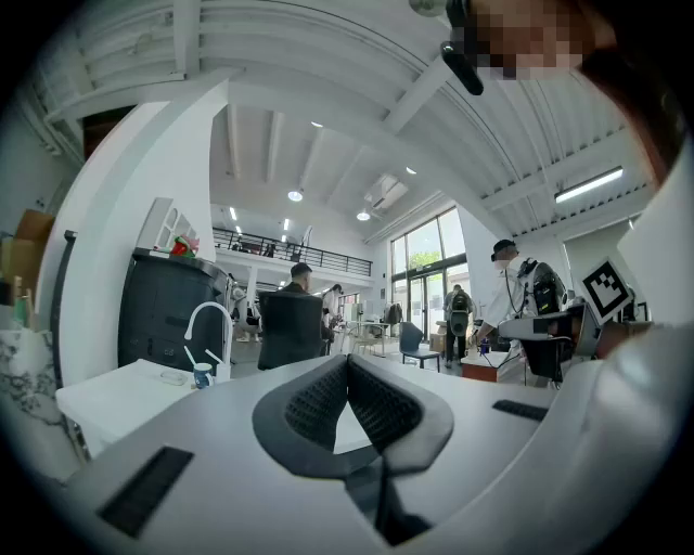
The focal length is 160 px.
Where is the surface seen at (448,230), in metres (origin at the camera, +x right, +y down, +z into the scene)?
(3.563, -1.564, 5.097)

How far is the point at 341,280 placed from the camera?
7.434 m

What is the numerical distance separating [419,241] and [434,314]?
2958 millimetres

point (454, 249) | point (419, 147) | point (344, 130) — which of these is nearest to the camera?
point (344, 130)

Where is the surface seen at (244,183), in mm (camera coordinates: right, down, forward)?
(-4105, -3704, 5532)

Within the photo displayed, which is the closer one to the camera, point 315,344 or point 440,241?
point 315,344

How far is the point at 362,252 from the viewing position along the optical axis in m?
8.319

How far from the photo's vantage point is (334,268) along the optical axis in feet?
24.593

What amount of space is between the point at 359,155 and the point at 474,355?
233.63 inches

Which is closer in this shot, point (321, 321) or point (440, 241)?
point (321, 321)

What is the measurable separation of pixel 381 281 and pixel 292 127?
684.8cm

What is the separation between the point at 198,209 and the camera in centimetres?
219.1

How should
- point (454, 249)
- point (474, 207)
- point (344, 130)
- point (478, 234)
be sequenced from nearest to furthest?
point (344, 130)
point (474, 207)
point (478, 234)
point (454, 249)

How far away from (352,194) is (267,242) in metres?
4.104

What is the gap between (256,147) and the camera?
4483 mm

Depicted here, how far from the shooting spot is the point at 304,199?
22.098ft

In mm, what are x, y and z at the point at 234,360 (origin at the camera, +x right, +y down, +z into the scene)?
(-1747, 1344, 2123)

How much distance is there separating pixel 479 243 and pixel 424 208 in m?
2.584

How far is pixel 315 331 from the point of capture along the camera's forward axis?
1186mm

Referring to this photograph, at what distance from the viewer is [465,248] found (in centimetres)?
415.0

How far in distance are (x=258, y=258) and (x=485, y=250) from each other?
7211mm

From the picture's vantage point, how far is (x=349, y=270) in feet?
25.768

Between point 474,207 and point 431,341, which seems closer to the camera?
point 474,207
